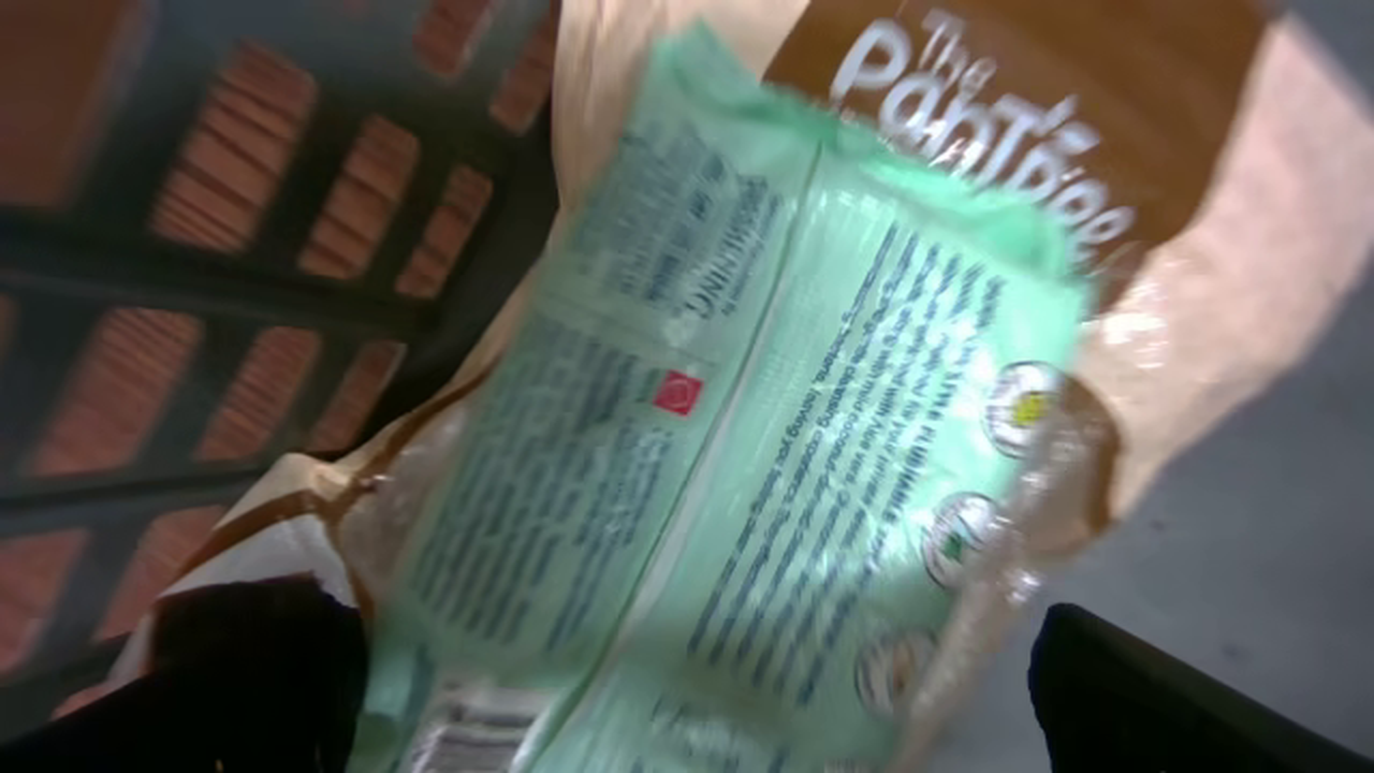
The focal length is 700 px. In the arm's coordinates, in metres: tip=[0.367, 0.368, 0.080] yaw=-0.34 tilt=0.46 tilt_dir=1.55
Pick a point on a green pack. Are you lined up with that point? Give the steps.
Green pack: pixel (776, 378)
Where the gripper would land: (682, 634)
Error right in the image ≈ 0.013 m
Error up in the image ≈ 0.035 m
Image right, in the arm's axes = (cos(yaw), sin(yaw)) = (cos(-0.34), sin(-0.34)) = (0.943, -0.333)
Image up, in the arm's axes = (-sin(yaw), cos(yaw)) = (0.333, 0.943)
Move = error right × image right + error up × image up = 0.013 × (0.943, -0.333) + 0.035 × (0.333, 0.943) = (0.024, 0.029) m
Target = tip + move = (0.367, 0.368) + (0.024, 0.029) = (0.391, 0.397) m
Length of the move = √(0.024² + 0.029²) = 0.038 m
Lined up (within 0.02 m)? 0.038 ≥ 0.02, so no
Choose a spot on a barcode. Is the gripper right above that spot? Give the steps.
Barcode: pixel (479, 720)
Where the gripper would land: (682, 634)
Error right in the image ≈ -0.024 m
Error up in the image ≈ -0.010 m
Image right, in the arm's axes = (cos(yaw), sin(yaw)) = (cos(-0.34), sin(-0.34)) = (0.943, -0.333)
Image up, in the arm's axes = (-sin(yaw), cos(yaw)) = (0.333, 0.943)
Move = error right × image right + error up × image up = -0.024 × (0.943, -0.333) + (-0.010) × (0.333, 0.943) = (-0.026, -0.001) m
Target = tip + move = (0.367, 0.368) + (-0.026, -0.001) = (0.341, 0.367) m
Length of the move = √((-0.026)² + (-0.001)²) = 0.026 m
Lined up (within 0.02 m)? 0.026 ≥ 0.02, so no
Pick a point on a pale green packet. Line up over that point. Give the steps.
Pale green packet: pixel (831, 524)
Where the gripper would land: (682, 634)
Error right in the image ≈ 0.020 m
Error up in the image ≈ 0.016 m
Image right, in the arm's axes = (cos(yaw), sin(yaw)) = (cos(-0.34), sin(-0.34)) = (0.943, -0.333)
Image up, in the arm's axes = (-sin(yaw), cos(yaw)) = (0.333, 0.943)
Move = error right × image right + error up × image up = 0.020 × (0.943, -0.333) + 0.016 × (0.333, 0.943) = (0.024, 0.008) m
Target = tip + move = (0.367, 0.368) + (0.024, 0.008) = (0.391, 0.376) m
Length of the move = √(0.024² + 0.008²) = 0.025 m
Lined up before the move (within 0.02 m)? 0.025 ≥ 0.02, so no
